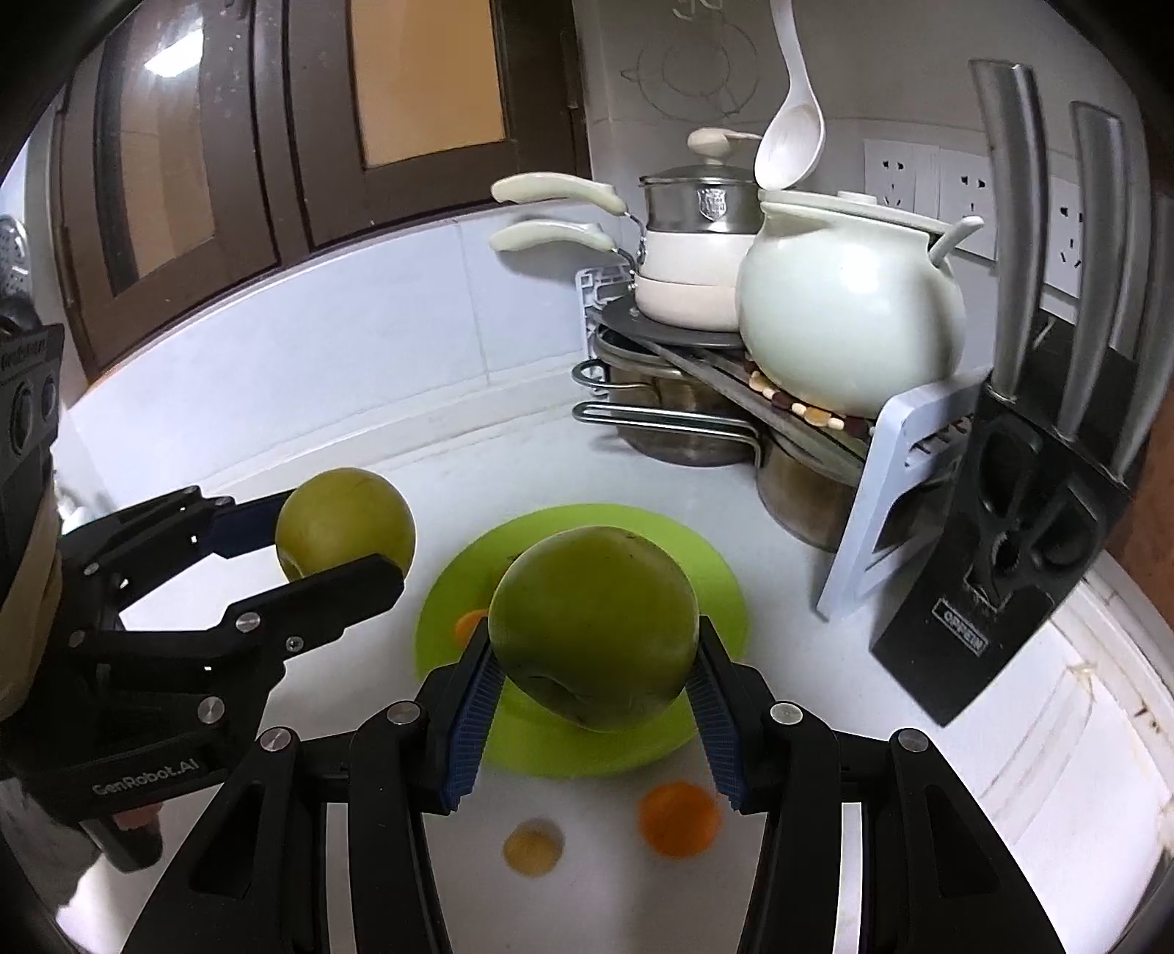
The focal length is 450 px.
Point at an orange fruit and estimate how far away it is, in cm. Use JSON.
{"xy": [679, 819], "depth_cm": 16.8}
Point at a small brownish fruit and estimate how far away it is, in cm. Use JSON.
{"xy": [534, 846], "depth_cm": 17.2}
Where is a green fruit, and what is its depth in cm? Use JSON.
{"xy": [593, 628], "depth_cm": 8.6}
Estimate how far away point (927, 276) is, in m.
0.17
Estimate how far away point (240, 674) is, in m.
0.07
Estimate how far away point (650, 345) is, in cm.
37.1
